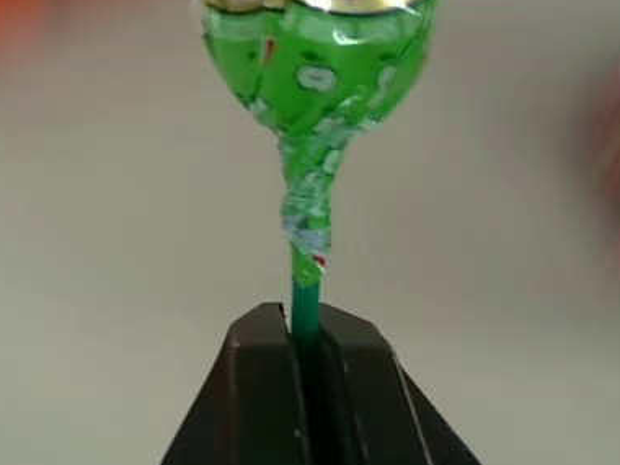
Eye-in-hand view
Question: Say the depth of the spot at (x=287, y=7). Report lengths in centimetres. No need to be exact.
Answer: Around 8 centimetres.

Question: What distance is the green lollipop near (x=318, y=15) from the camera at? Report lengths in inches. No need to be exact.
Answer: 3 inches, roughly.

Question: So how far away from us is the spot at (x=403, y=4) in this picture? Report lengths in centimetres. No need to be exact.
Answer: 9 centimetres or so.

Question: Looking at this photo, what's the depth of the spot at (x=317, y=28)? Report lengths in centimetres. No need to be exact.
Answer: I'd say 8 centimetres.

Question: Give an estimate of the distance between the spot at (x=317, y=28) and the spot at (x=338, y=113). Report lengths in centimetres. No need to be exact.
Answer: Estimated: 1 centimetre.

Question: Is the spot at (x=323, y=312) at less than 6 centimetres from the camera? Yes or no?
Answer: No.

